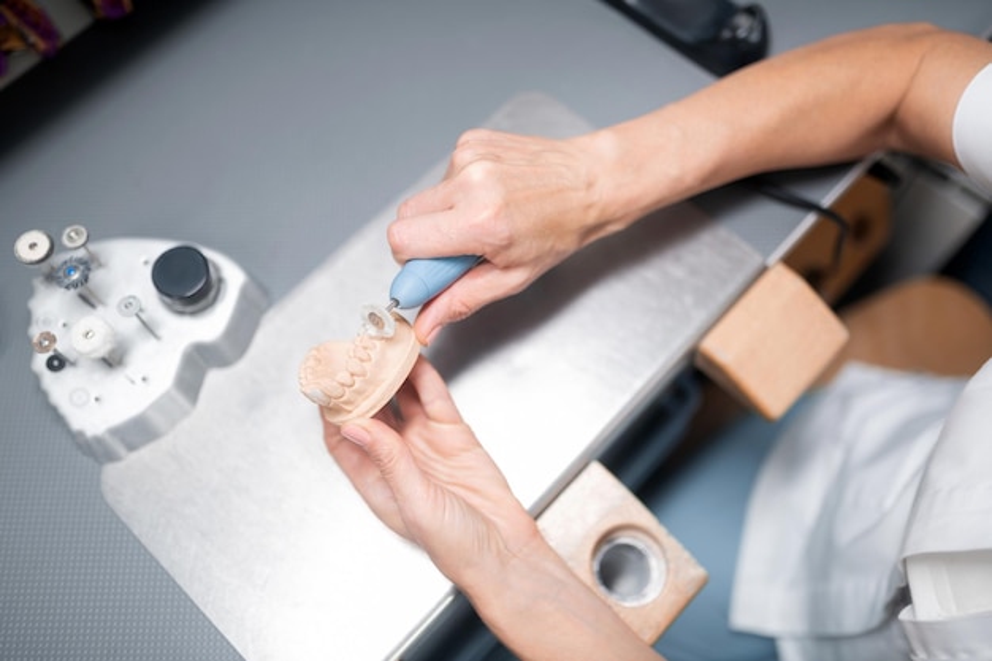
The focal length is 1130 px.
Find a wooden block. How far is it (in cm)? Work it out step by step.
Position in the image: (621, 552)
Opposite edges: (566, 489), (677, 615)
Apparent span = √((677 - 566)² + (615 - 489)²) = 168 px
Actual span ≈ 9.1 cm
Depth = focal length × actual span / apparent span = 1130 × 9.1 / 168 = 61.2 cm
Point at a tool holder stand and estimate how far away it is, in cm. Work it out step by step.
Position in the image: (133, 343)
Opposite edges: (48, 397), (244, 273)
Apparent span = √((244 - 48)² + (397 - 273)²) = 232 px
Actual span ≈ 12.6 cm
Depth = focal length × actual span / apparent span = 1130 × 12.6 / 232 = 61.4 cm
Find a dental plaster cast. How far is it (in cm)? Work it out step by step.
Position in the image: (358, 371)
Opposite edges: (309, 398), (415, 340)
Apparent span = √((415 - 309)² + (398 - 340)²) = 121 px
Actual span ≈ 6.0 cm
Depth = focal length × actual span / apparent span = 1130 × 6.0 / 121 = 56.0 cm
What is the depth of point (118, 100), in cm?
71.0
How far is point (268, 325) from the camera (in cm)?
63.9
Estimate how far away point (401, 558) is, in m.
0.591
